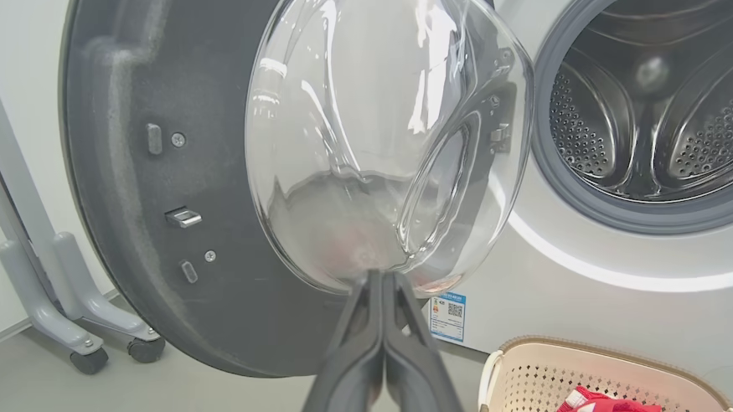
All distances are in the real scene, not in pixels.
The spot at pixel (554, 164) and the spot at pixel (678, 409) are 37.3 centimeters apart.
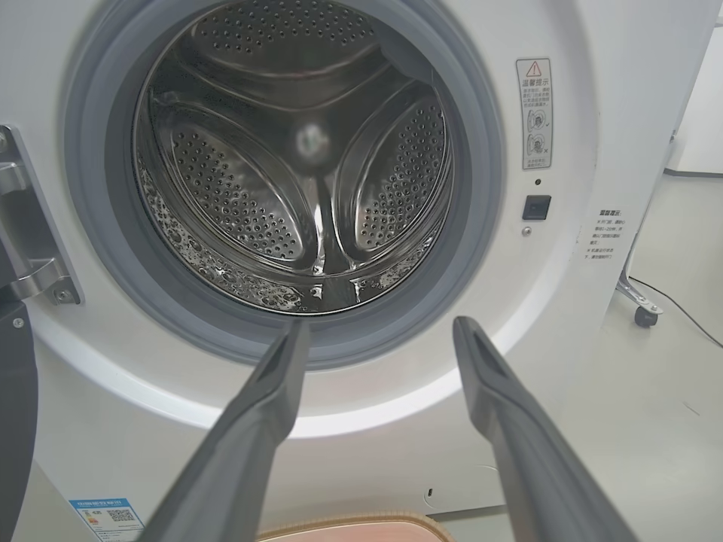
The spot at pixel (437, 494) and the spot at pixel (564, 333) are 31.3 centimeters apart.
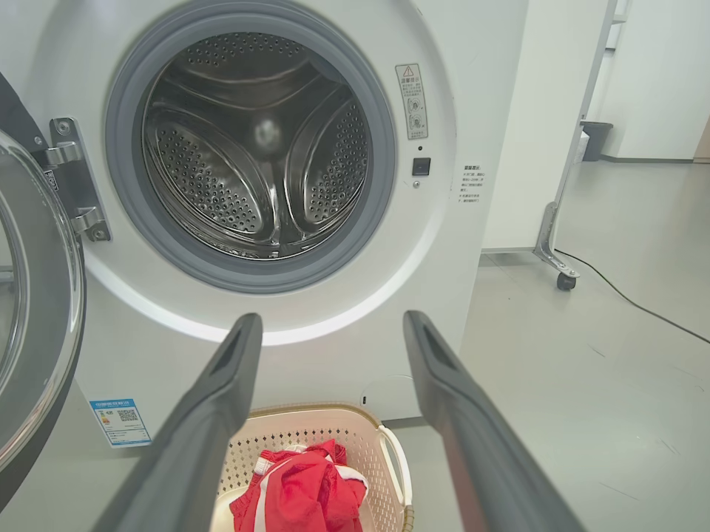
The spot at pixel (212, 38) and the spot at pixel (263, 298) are 32.4 centimeters apart.
